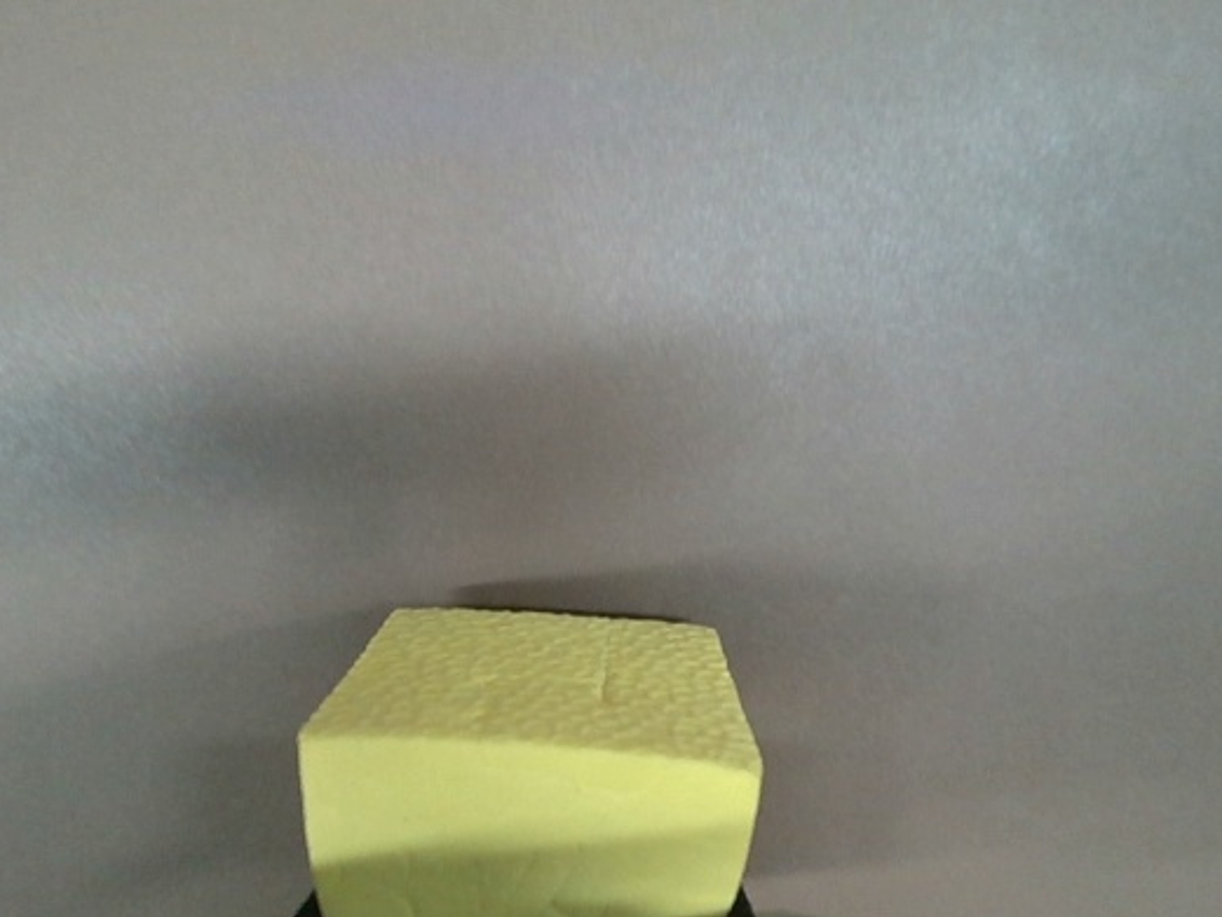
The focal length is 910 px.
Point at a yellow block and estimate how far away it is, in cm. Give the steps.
Position in the image: (531, 784)
Edge pixels: (310, 848), (747, 848)
Apparent size = 747 - 310 = 437 px
True size ≈ 5.6 cm
Distance = focal length × true size / apparent size = 910 × 5.6 / 437 = 11.7 cm
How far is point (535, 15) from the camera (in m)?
0.16
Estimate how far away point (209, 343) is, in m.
0.17
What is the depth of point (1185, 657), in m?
0.18
